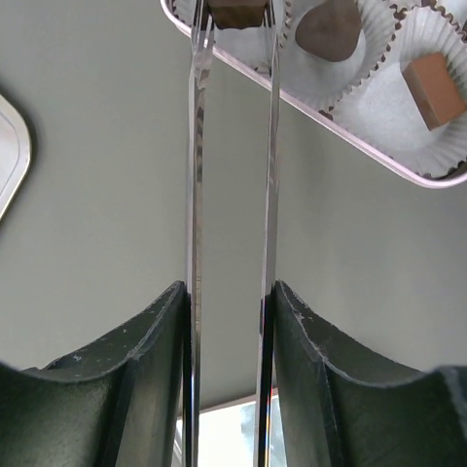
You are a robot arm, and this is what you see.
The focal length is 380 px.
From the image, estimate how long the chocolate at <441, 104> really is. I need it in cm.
3.4
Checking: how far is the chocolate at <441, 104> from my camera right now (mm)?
189
